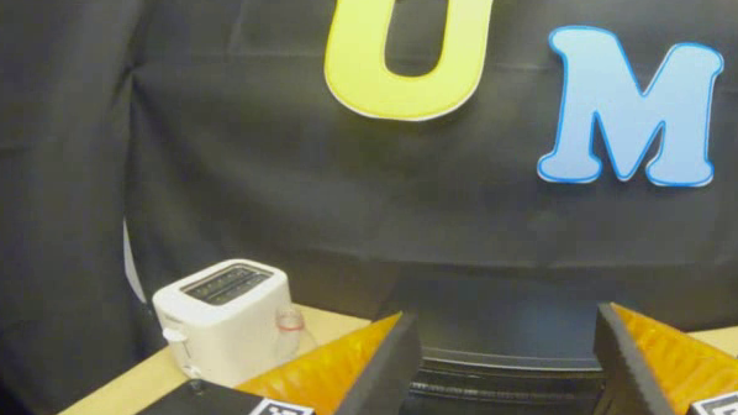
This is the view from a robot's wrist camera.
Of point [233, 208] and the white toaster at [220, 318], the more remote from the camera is point [233, 208].
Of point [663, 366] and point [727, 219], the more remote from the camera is point [727, 219].
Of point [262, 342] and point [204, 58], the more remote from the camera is point [204, 58].
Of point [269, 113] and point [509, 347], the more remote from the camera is point [269, 113].
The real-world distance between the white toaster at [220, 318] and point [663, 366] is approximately 51 cm.
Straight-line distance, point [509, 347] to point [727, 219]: 56 cm.
